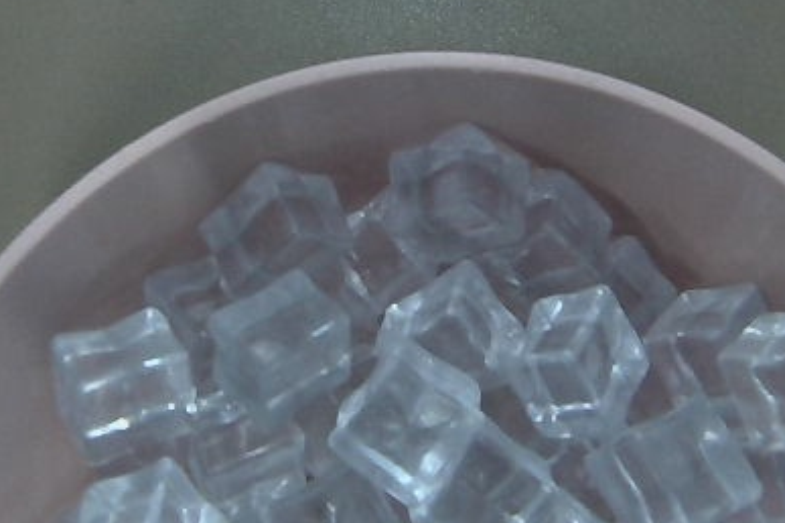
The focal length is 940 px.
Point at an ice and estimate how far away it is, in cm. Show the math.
Position in the image: (122, 384)
Opposite edges: (60, 406), (190, 367)
Span in the image = sqrt((190 - 60)^2 + (406 - 367)^2) = 136 px
Physical span: about 2.7 cm
Distance from the camera = focal length * physical span / span in the image = 940 * 2.7 / 136 = 18.7 cm
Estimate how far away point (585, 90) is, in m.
0.17
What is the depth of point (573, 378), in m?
0.20
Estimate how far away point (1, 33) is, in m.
0.28
